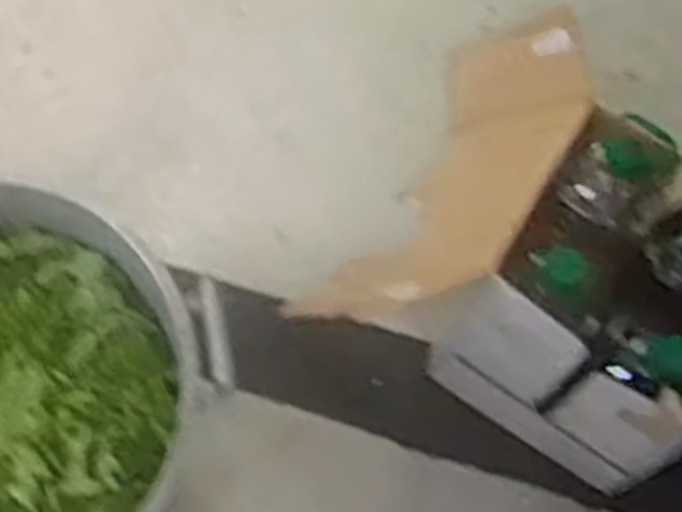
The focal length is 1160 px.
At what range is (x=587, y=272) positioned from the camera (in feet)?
5.082

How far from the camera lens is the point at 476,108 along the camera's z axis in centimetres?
165.7

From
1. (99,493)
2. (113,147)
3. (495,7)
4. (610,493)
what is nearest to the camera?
(99,493)

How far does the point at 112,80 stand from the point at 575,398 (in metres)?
0.951

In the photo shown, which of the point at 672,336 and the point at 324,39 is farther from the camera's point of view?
the point at 324,39

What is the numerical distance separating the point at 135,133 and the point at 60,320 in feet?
2.215

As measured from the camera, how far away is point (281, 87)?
6.781 ft

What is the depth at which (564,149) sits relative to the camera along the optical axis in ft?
5.135

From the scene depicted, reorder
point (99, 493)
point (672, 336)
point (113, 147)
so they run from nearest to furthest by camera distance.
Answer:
point (99, 493), point (672, 336), point (113, 147)

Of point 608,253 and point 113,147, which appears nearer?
point 608,253

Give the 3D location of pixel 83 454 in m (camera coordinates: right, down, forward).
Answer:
(-0.277, 0.215, 1.259)

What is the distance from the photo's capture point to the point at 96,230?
4.434 ft

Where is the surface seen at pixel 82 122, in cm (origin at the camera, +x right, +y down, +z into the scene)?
(-44.4, -22.7, 196.0)

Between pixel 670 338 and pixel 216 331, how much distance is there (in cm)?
60.1

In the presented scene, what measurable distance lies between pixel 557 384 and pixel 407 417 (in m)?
0.351

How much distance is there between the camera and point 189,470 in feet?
5.473

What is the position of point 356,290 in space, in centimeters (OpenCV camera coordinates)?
(1.7, 4.3, 152.8)

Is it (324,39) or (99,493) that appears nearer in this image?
(99,493)

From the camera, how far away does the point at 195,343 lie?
1274 mm

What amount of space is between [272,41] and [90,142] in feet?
1.299

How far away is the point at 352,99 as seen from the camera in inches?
82.13

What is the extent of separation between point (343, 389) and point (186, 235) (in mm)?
351

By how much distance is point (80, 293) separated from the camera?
1.375m
